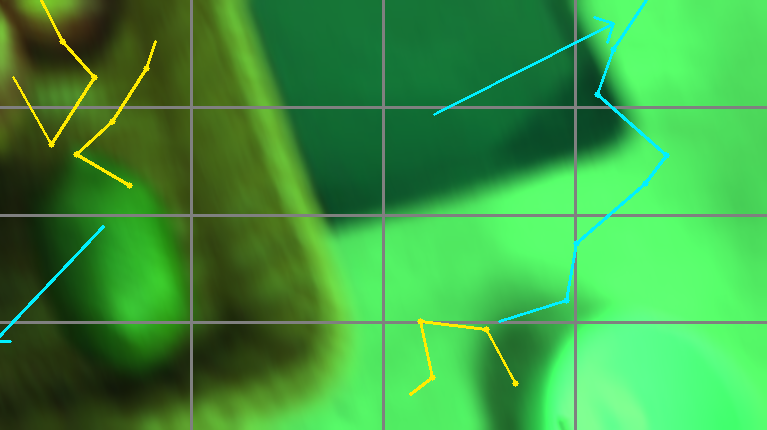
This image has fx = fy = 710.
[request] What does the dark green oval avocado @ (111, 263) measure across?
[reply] around 0.050 meters
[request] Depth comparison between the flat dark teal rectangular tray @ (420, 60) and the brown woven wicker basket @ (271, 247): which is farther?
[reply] the flat dark teal rectangular tray
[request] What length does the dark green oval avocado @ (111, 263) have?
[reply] around 0.089 meters
